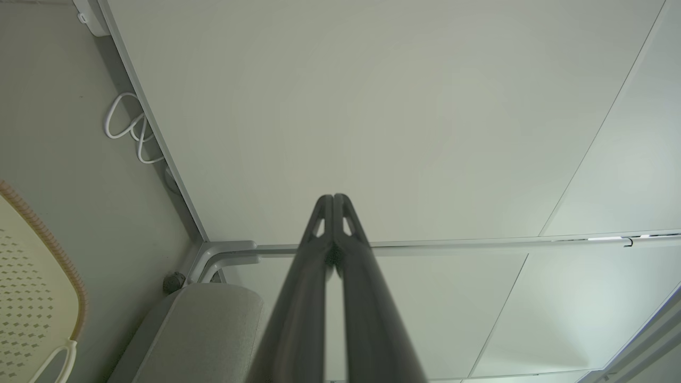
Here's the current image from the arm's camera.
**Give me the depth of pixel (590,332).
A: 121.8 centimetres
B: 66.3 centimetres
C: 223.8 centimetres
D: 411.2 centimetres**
A

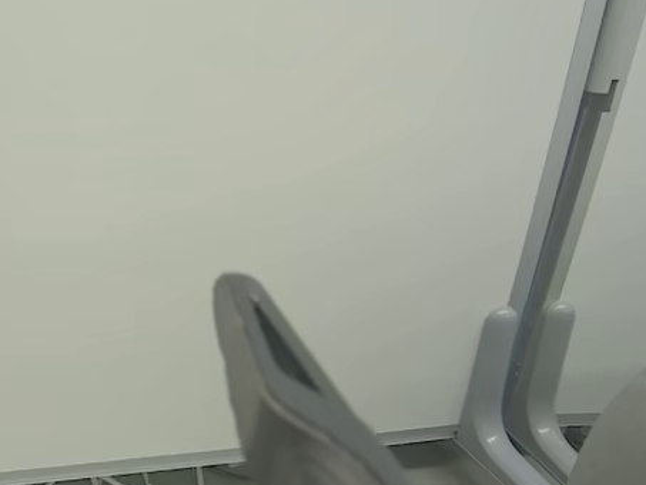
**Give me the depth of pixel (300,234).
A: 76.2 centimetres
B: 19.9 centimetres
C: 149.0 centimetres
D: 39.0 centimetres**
A

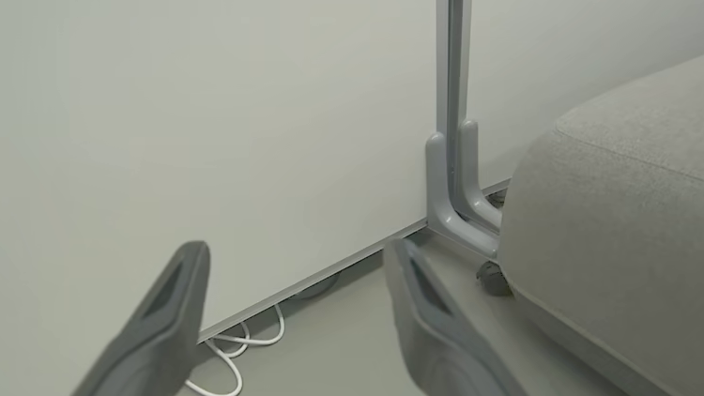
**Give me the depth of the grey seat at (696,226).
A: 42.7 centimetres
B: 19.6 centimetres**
A

